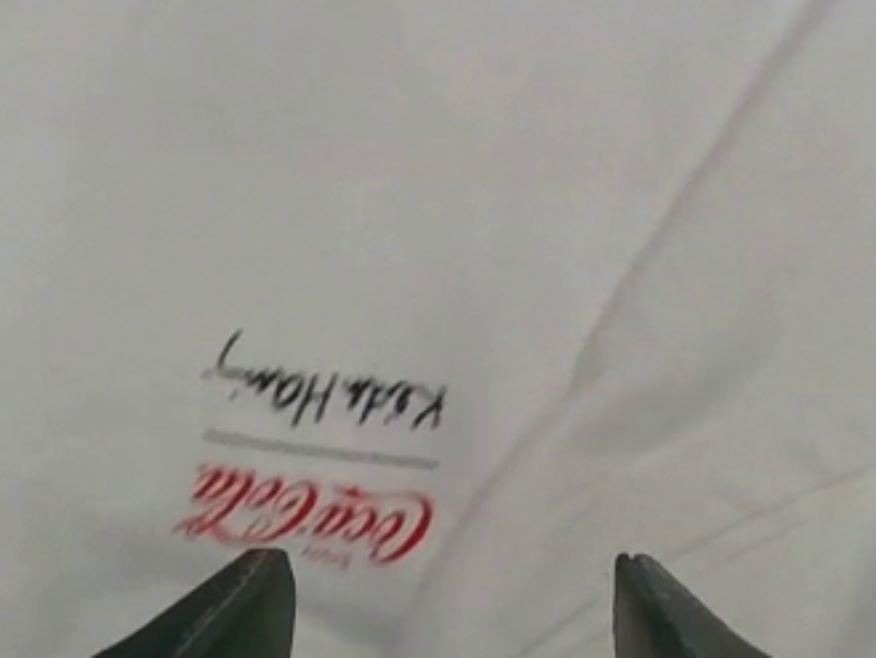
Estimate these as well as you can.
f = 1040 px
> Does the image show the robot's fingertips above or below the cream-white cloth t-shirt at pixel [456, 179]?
below
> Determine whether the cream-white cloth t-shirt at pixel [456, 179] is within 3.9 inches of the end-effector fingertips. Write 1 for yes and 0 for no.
0
